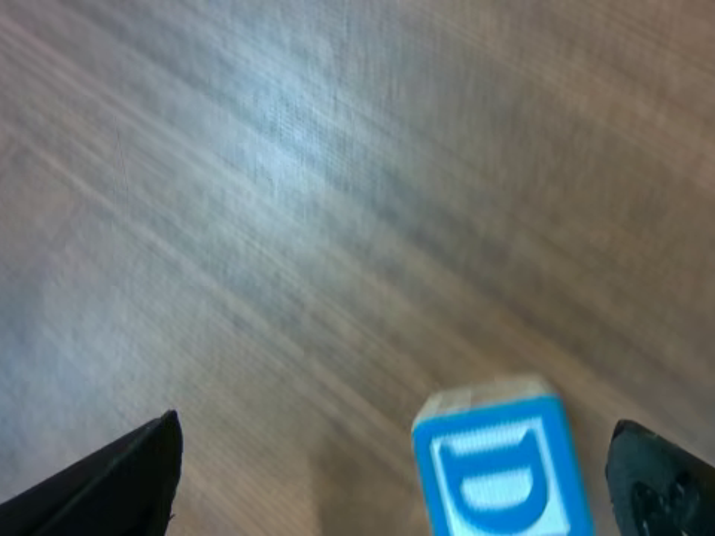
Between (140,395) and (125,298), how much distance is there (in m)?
0.030

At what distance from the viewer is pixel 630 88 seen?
0.122 meters

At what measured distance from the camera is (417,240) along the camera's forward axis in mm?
133

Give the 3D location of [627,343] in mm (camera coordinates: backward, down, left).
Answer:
(-117, 19, -68)

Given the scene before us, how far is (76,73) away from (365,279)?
4.83 inches

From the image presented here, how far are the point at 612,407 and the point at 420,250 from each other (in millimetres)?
63

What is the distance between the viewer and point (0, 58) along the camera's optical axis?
6.98 inches

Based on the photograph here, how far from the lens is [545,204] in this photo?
125 mm

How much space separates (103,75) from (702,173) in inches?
7.20

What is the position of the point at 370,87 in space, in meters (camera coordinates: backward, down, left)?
(-0.141, -0.053, -0.004)

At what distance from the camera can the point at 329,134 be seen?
0.143 m

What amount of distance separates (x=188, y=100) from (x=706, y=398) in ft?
0.552

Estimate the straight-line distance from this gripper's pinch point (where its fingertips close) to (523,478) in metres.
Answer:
0.034

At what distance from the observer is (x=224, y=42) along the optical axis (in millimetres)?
155

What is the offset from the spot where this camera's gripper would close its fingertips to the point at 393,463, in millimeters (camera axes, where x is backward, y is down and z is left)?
(-34, 18, -3)

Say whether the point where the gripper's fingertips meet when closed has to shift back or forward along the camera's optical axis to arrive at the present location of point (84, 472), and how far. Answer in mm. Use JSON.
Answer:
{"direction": "back", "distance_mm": 22}

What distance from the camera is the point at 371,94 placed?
0.461 ft

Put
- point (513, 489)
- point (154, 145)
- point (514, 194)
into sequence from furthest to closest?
point (154, 145) > point (514, 194) > point (513, 489)

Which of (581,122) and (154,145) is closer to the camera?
(581,122)

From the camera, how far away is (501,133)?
130 mm

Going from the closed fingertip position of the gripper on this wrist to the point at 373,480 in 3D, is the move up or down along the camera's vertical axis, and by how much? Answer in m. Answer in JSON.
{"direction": "down", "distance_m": 0.023}

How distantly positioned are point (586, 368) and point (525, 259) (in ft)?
0.104

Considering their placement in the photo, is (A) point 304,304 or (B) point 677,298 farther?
(A) point 304,304

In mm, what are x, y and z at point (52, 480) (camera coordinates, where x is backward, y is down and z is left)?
(-70, 30, 42)

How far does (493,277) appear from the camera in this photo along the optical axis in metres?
0.127

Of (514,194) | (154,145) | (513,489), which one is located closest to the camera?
(513,489)

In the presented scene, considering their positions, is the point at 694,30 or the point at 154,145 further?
the point at 154,145
